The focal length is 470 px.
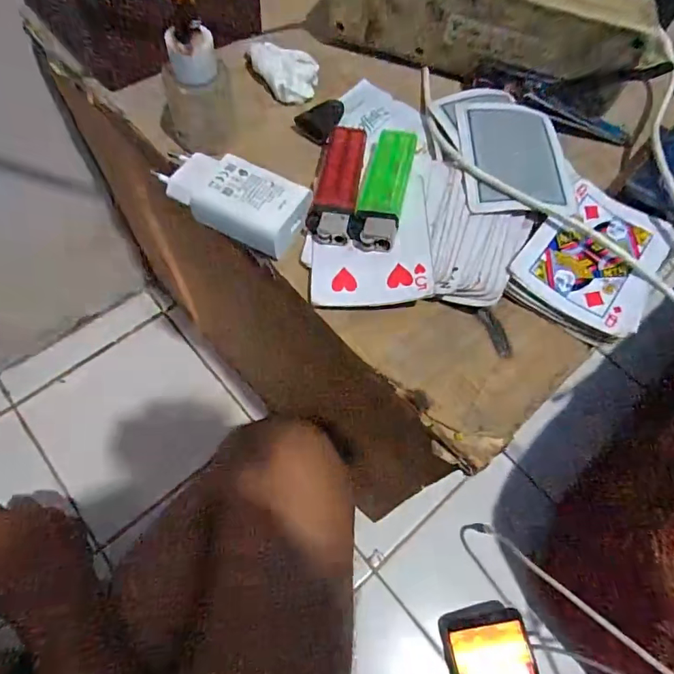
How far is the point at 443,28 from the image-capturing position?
0.983 feet

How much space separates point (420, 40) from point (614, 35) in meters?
0.114

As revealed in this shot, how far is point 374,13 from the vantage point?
1.018 ft

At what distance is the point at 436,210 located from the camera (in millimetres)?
261

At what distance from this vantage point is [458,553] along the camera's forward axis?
0.507 meters

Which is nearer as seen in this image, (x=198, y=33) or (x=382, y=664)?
(x=198, y=33)

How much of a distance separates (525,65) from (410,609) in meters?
0.487

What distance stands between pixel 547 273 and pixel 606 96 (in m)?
0.139

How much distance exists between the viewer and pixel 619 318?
0.234 m

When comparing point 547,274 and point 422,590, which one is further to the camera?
point 422,590

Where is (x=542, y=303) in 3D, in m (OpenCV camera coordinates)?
(0.104, -0.017, 0.239)

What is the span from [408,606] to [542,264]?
15.45 inches

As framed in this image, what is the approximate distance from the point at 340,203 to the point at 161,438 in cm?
39.3

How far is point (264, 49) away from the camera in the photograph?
31.4 cm

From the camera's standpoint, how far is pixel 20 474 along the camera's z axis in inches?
24.19

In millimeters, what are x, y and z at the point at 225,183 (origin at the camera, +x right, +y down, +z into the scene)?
(-58, -80, 246)

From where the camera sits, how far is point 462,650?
0.450m

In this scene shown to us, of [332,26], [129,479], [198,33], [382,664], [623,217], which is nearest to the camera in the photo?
[198,33]

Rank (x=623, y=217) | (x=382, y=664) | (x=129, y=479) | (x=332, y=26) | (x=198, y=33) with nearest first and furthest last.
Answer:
(x=198, y=33) → (x=623, y=217) → (x=332, y=26) → (x=382, y=664) → (x=129, y=479)

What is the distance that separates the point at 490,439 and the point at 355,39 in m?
0.282

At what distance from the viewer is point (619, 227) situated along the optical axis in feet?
0.872

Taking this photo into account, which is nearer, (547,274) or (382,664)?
(547,274)

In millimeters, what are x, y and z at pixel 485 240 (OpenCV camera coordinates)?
(80, -52, 254)
